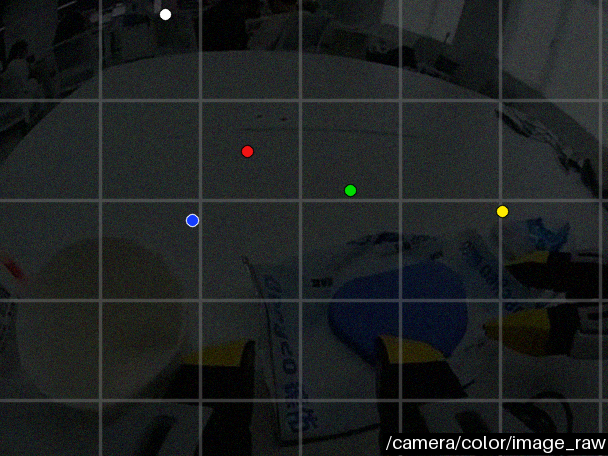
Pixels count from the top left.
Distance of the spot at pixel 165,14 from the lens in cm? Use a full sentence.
The spot at pixel 165,14 is at a depth of 121.6 cm.

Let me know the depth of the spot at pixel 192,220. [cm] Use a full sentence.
The camera sees the spot at pixel 192,220 at a depth of 20.9 cm.

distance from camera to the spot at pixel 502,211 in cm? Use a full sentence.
In this image, the depth of the spot at pixel 502,211 is roughly 28.9 cm.

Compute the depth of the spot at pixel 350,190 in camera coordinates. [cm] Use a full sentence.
Looking through the camera, the spot at pixel 350,190 is about 26.5 cm away.

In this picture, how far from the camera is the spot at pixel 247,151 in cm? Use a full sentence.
Measured from the camera, the spot at pixel 247,151 is 28.9 cm away.

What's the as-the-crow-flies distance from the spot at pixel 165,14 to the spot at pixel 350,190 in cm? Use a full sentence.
The distance separating the spot at pixel 165,14 and the spot at pixel 350,190 is roughly 195.2 cm.

